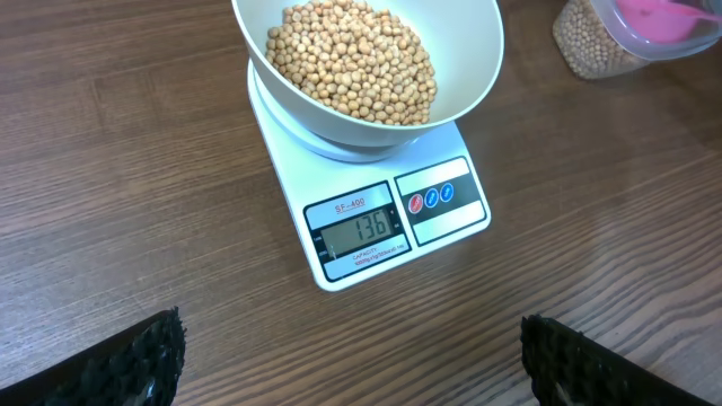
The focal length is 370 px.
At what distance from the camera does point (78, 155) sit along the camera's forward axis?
24.5cm

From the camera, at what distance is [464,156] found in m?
0.298

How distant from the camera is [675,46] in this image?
12.79 inches

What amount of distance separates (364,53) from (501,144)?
160 mm

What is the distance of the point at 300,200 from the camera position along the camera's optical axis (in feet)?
0.832

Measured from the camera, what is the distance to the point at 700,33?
1.190 ft

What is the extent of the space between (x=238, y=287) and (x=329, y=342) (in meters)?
0.073

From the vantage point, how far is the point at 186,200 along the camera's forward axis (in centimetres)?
25.5

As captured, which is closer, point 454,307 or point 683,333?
point 454,307

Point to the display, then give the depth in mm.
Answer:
(358, 234), 261 mm

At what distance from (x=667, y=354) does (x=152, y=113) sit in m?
0.474

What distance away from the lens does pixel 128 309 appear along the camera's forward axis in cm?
22.8

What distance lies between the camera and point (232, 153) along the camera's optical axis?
10.72 inches

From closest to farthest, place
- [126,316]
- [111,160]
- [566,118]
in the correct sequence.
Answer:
1. [126,316]
2. [111,160]
3. [566,118]

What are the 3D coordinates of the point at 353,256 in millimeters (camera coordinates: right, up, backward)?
(-6, -37, -257)

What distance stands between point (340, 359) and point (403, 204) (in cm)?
11.8

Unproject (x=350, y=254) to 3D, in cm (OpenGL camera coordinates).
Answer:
(-0.8, -3.5, -25.7)

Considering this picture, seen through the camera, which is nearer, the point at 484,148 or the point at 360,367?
the point at 360,367
